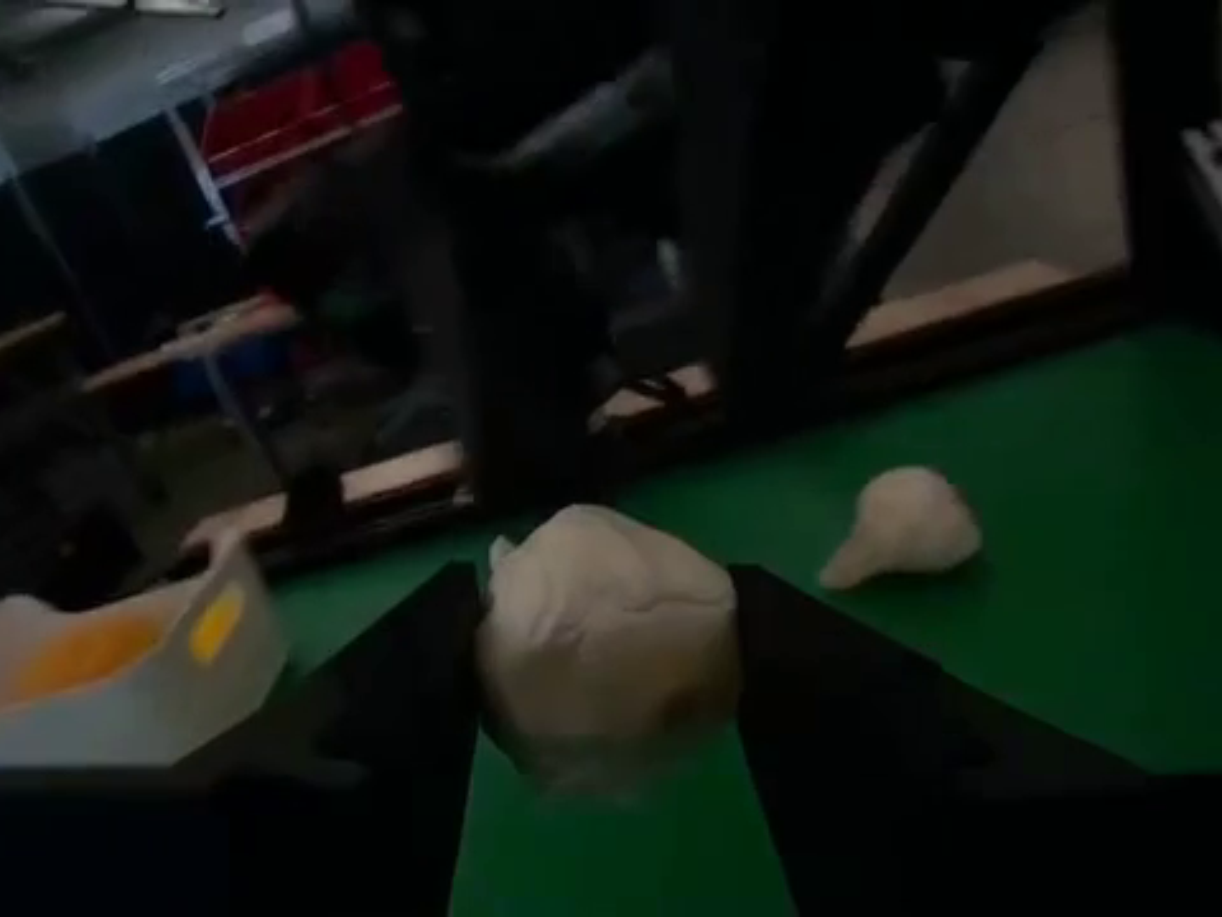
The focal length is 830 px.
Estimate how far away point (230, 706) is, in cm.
42.1
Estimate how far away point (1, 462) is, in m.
2.987
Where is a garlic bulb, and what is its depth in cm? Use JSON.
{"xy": [607, 635], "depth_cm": 9.5}
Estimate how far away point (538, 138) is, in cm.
16.5
